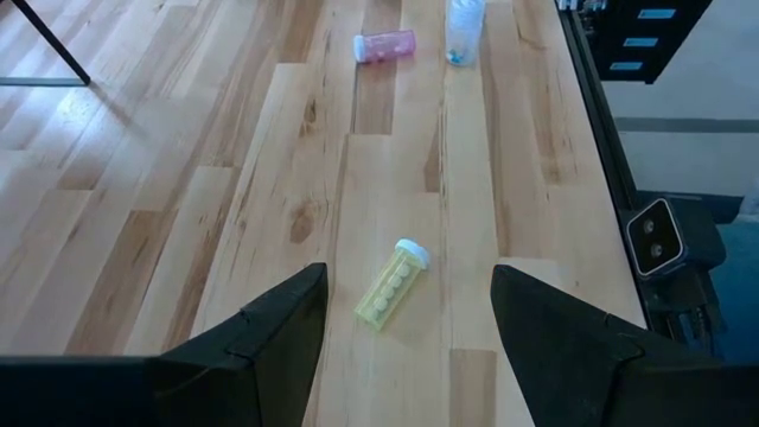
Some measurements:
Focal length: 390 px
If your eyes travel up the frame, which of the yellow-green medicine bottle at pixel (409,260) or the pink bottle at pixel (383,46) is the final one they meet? the pink bottle
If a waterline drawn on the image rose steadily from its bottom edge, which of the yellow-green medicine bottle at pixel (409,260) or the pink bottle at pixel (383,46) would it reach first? the yellow-green medicine bottle
